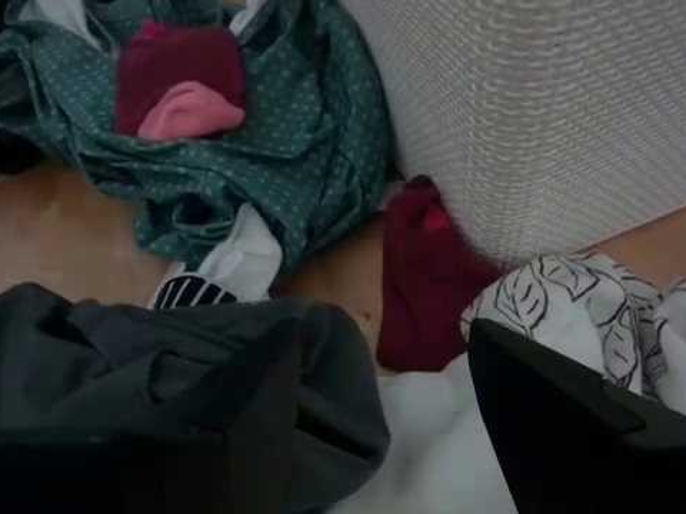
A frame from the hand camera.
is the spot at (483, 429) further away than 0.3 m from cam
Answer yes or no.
no

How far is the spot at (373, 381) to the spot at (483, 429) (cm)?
4.9

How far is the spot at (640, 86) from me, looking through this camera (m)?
0.166

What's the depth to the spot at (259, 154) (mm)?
266

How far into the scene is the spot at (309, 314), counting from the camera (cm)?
20.5

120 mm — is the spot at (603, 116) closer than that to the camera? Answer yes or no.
no

